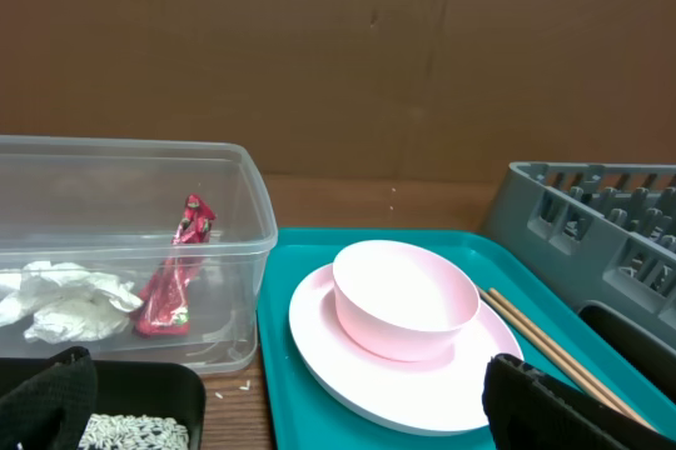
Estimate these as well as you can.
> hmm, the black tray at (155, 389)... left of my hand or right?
left
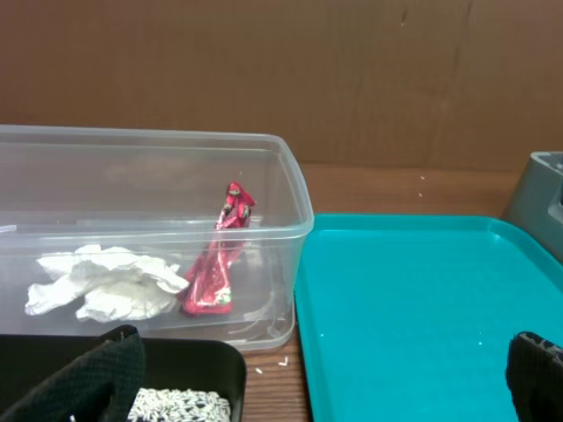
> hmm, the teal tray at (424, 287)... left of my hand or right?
right
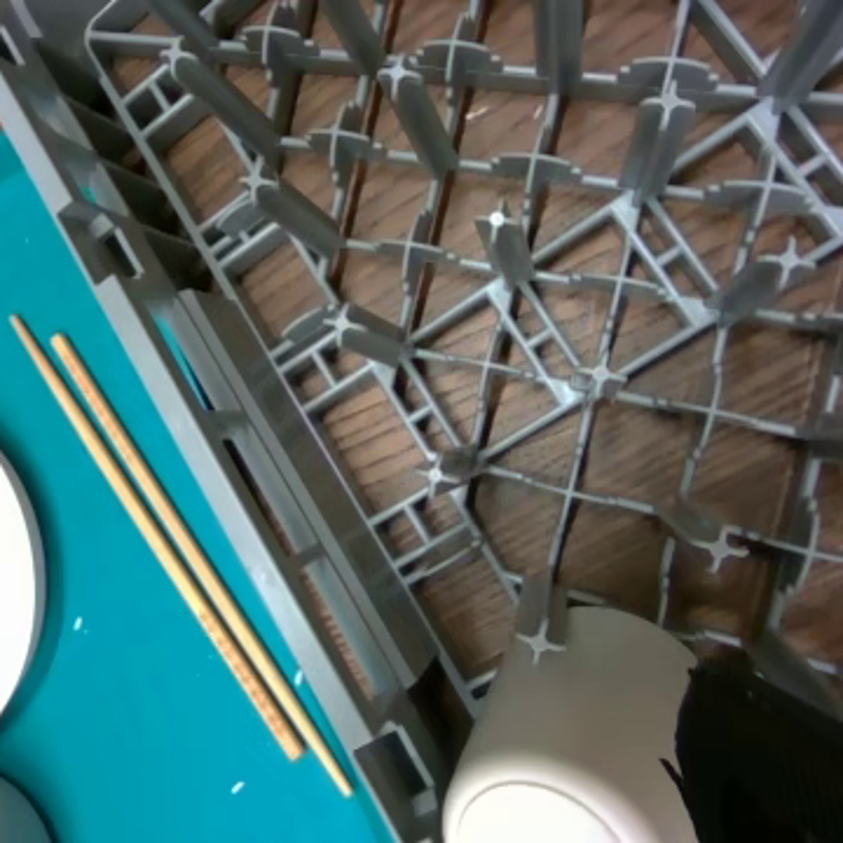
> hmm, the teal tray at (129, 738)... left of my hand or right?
left
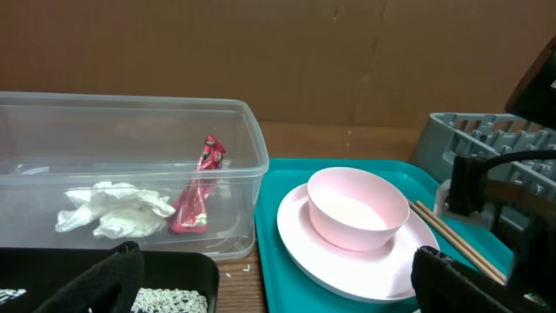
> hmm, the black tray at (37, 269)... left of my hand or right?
left
